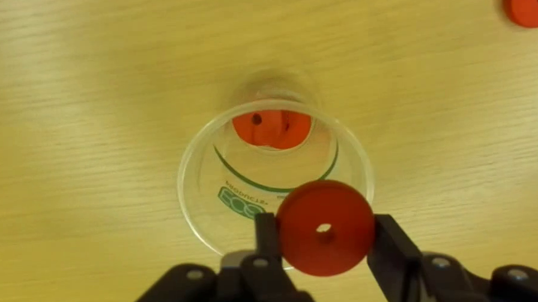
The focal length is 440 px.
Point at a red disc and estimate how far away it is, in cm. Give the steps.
Pixel: (327, 204)
Endpoints: (320, 179), (332, 275)
Size in pixels = √((332 - 320)² + (275 - 179)²) = 97 px
Actual size ≈ 3.7 cm
Depth = focal length · actual size / size in pixels = 440 · 3.7 / 97 = 16.8 cm
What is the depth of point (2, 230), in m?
0.371
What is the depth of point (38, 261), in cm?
38.5
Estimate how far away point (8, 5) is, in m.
0.280
